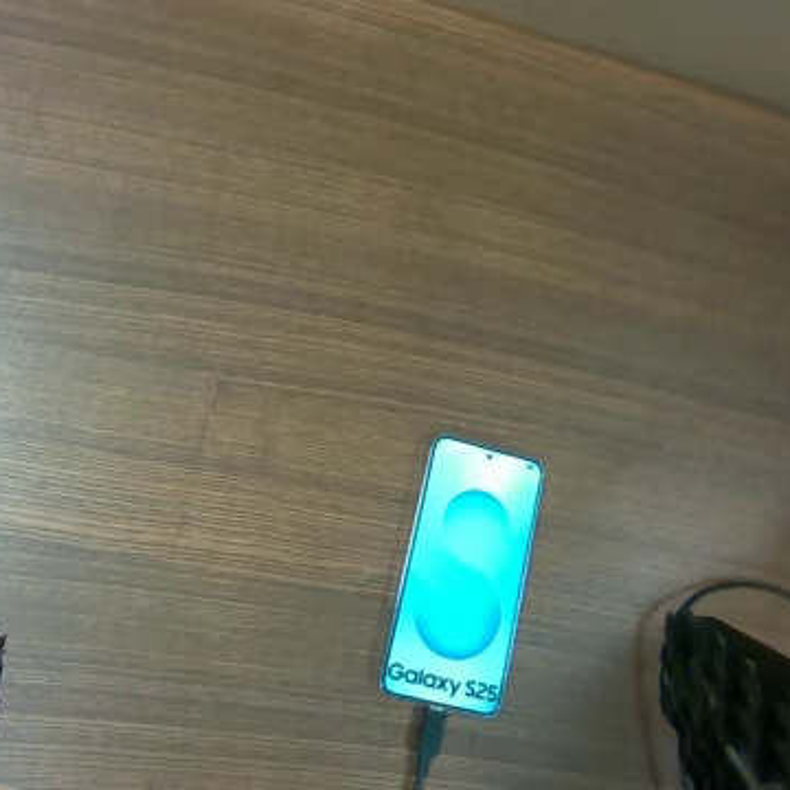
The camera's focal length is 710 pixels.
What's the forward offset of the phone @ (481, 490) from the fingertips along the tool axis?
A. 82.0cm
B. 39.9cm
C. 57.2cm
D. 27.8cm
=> D. 27.8cm
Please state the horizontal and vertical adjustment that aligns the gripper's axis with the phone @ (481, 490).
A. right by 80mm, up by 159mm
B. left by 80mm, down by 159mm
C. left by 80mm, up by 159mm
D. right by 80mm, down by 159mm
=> D. right by 80mm, down by 159mm
